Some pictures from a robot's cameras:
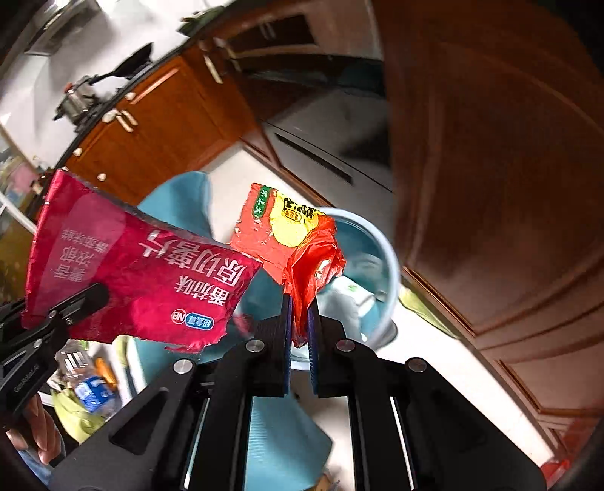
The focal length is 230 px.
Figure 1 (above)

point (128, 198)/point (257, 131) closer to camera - Point (257, 131)
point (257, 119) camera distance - 27.6 in
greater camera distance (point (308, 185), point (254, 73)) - Point (308, 185)
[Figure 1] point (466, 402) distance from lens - 1.7 in
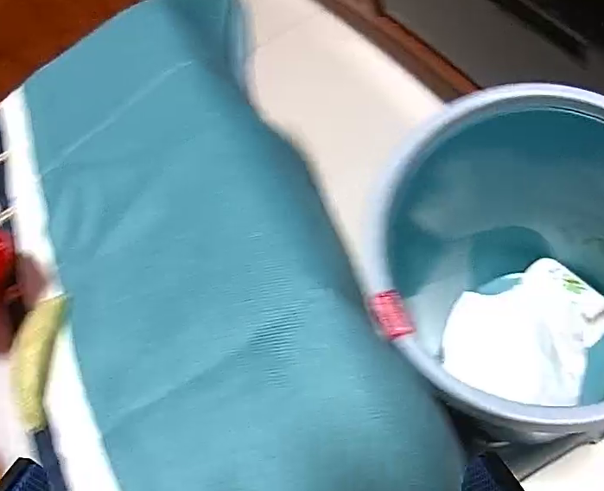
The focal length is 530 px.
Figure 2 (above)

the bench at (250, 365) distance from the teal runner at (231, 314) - 1.2 in
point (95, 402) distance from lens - 10.6 in
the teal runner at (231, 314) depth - 10.5 in
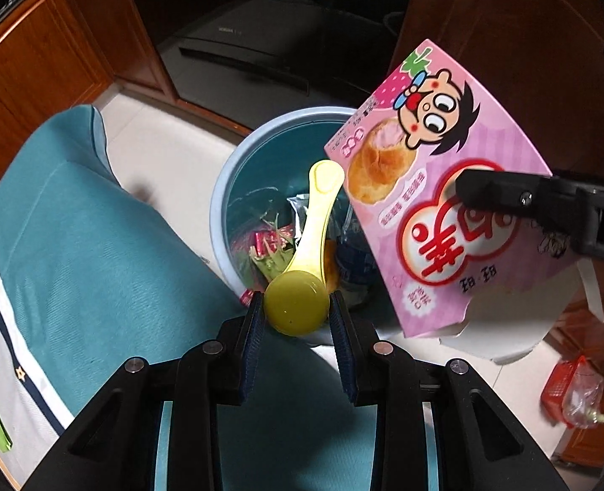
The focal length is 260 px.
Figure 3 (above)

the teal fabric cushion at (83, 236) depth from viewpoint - 5.7 in
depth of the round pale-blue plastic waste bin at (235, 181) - 9.2 in
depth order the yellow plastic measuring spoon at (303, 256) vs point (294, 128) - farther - Point (294, 128)
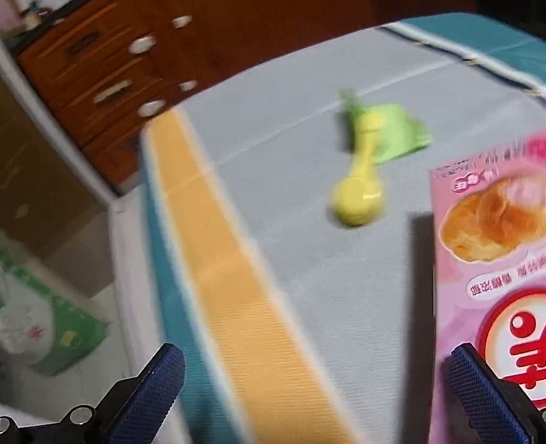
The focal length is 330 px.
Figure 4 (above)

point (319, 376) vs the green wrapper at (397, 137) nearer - Point (319, 376)
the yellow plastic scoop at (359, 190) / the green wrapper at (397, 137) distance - 3.1 in
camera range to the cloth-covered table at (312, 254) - 7.8 in
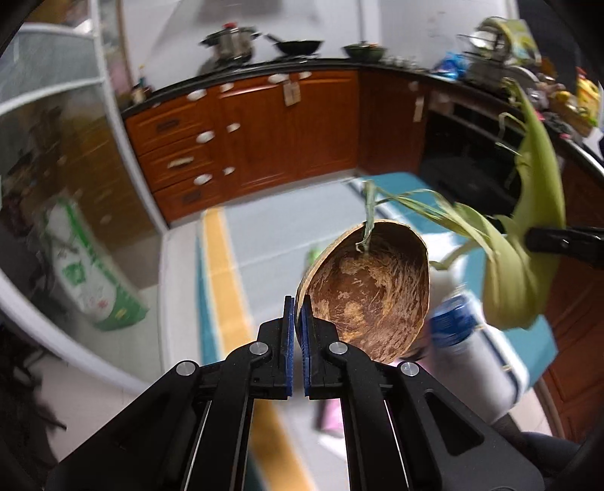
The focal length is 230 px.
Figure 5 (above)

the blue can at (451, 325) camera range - 8.6 in
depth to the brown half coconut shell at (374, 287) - 6.2 in
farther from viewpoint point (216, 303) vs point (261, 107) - Point (261, 107)
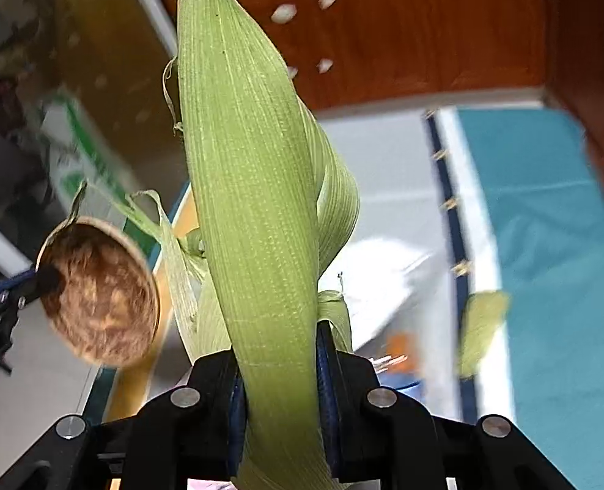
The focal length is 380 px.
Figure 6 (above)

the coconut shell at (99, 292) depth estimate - 9.3 in
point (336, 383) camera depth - 3.4 in
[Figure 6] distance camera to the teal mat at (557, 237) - 12.6 in
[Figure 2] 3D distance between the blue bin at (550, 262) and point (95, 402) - 16.2 in
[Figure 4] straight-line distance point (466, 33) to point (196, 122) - 15.4 in
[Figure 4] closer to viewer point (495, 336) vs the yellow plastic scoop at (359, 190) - Point (495, 336)
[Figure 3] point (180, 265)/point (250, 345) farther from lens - Point (180, 265)
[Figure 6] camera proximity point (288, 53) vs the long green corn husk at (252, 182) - The long green corn husk at (252, 182)
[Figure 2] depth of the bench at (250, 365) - 9.8 in
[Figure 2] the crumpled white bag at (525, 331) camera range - 17.3 in
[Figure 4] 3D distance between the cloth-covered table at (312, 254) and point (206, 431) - 4.8 in
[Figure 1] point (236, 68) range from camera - 19.1 in
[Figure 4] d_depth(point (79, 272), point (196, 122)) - 23.1 in
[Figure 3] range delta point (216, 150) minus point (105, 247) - 22.6 in
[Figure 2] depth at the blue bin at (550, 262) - 18.4 in
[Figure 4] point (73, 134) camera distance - 36.8 in
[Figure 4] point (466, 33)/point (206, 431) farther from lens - Point (466, 33)
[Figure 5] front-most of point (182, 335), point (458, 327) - Point (458, 327)
